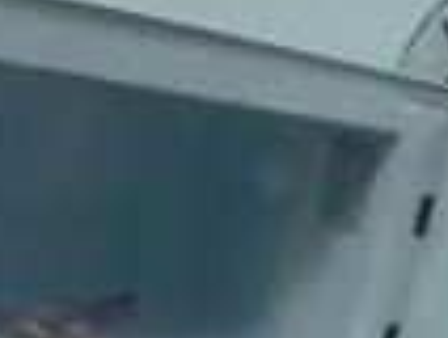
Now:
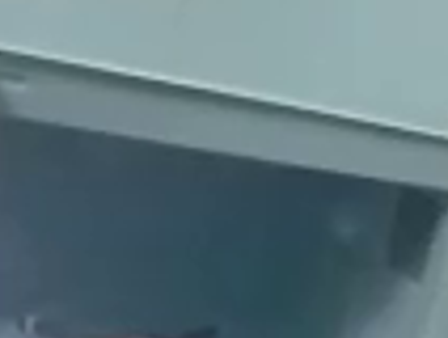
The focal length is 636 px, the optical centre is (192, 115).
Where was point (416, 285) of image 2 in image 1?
[351, 240]
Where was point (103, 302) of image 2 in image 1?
[11, 266]
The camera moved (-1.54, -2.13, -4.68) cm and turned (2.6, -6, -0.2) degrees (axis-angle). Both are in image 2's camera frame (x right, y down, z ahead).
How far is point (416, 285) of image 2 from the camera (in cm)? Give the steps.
Match in image 1: (351, 240)
Lens distortion: too large to triangulate
Depth by eye: about 39.5 cm
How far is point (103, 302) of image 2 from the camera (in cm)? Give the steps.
Match in image 1: (11, 266)
Lens distortion: too large to triangulate
Depth by eye: about 54.3 cm
